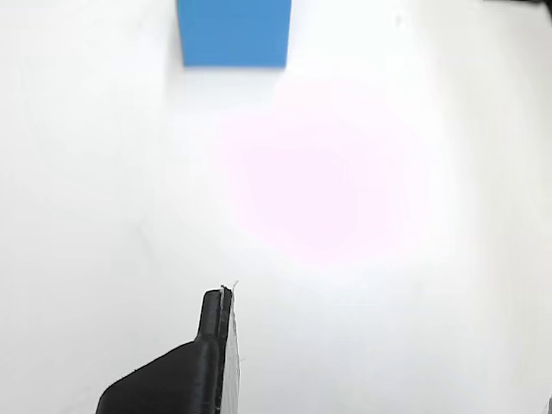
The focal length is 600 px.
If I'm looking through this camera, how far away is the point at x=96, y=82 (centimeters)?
32.5
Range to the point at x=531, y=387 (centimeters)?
27.1
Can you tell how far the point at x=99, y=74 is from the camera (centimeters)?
32.7
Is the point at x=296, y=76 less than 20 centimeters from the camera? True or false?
False
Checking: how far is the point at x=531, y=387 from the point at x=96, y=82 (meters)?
0.297
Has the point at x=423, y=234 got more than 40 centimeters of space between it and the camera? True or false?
False
